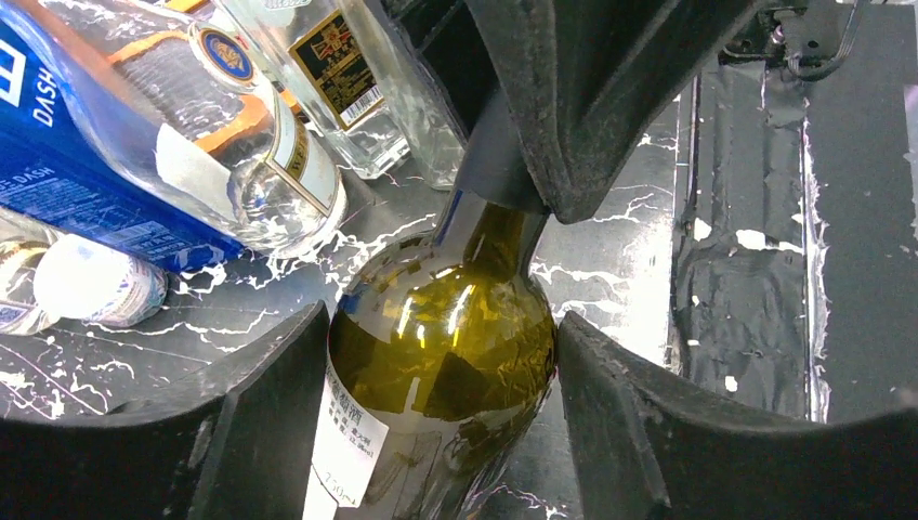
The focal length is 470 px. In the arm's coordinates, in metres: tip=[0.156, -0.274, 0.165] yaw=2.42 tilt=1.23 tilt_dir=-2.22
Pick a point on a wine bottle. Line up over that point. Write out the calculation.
Wine bottle: at (444, 358)
Where the gripper would land: (443, 320)
Offset right in the picture: about 0.006 m
Offset up in the picture: about -0.016 m
Picture right, in the arm's axes = (cos(yaw), sin(yaw)) = (cos(2.42), sin(2.42)) = (-0.751, 0.661)
Picture up, in the arm's axes = (-sin(yaw), cos(yaw)) = (-0.661, -0.751)
Move = offset right * picture right + offset up * picture up = 0.006 * (-0.751, 0.661) + (-0.016) * (-0.661, -0.751) = (0.006, 0.016) m
New position = tip + move = (0.156, -0.274) + (0.006, 0.016) = (0.162, -0.258) m
Distance to move = sqrt(0.006^2 + 0.016^2) = 0.017 m
Lined up before moving (within 0.02 m)? 0.017 < 0.02, so yes
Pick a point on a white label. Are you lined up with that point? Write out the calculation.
White label: at (352, 432)
Where the gripper would land: (443, 320)
Offset right in the picture: about -0.022 m
Offset up in the picture: about -0.034 m
Picture right, in the arm's axes = (cos(yaw), sin(yaw)) = (cos(2.42), sin(2.42)) = (-0.751, 0.661)
Picture up, in the arm's axes = (-sin(yaw), cos(yaw)) = (-0.661, -0.751)
Move = offset right * picture right + offset up * picture up = -0.022 * (-0.751, 0.661) + (-0.034) * (-0.661, -0.751) = (0.039, 0.011) m
New position = tip + move = (0.156, -0.274) + (0.039, 0.011) = (0.195, -0.263) m
Distance to move = sqrt(0.039^2 + 0.011^2) = 0.041 m
Lined up (within 0.02 m)? 0.041 >= 0.02, so no
